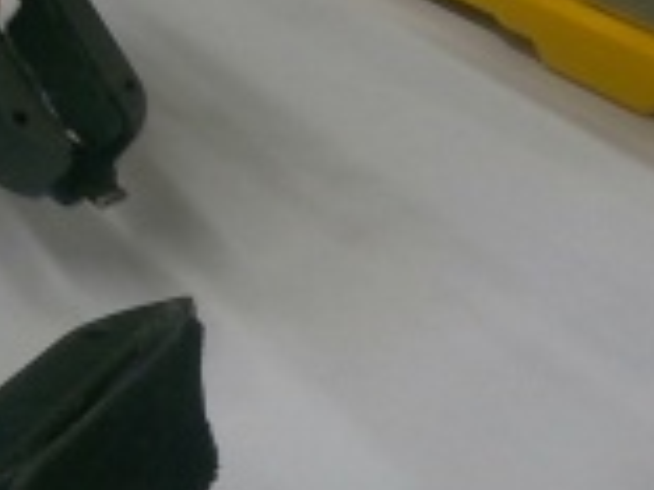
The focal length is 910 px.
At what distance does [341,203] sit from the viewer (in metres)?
0.275

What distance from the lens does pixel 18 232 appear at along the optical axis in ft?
0.869

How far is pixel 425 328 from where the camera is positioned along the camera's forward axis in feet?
0.753

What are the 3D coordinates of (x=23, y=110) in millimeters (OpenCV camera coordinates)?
(-61, -27, 203)

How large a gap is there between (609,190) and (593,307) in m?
0.060

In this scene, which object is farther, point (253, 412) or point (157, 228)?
point (157, 228)

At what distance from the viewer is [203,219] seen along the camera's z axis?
269 mm

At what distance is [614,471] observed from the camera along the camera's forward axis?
0.622ft

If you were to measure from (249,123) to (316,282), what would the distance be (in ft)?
0.288

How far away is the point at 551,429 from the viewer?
0.659ft

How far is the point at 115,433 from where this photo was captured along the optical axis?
0.078 meters

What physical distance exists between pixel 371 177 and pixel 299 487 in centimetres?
12.1

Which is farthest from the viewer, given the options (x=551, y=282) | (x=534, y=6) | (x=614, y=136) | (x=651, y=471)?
(x=534, y=6)

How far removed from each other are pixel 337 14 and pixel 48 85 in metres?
0.190

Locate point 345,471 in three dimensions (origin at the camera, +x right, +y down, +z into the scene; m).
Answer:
(0.004, 0.048, 0.193)

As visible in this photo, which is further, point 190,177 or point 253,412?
point 190,177

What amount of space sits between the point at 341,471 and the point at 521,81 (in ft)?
0.653

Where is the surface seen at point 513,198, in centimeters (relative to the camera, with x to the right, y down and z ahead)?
(5.8, -1.4, 27.8)

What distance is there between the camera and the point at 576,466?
0.628 ft

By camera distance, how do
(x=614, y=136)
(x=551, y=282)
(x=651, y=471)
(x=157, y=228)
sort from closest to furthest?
(x=651, y=471) < (x=551, y=282) < (x=157, y=228) < (x=614, y=136)

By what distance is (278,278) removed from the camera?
247mm

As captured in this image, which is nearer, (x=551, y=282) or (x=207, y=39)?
(x=551, y=282)

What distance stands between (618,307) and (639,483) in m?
0.061
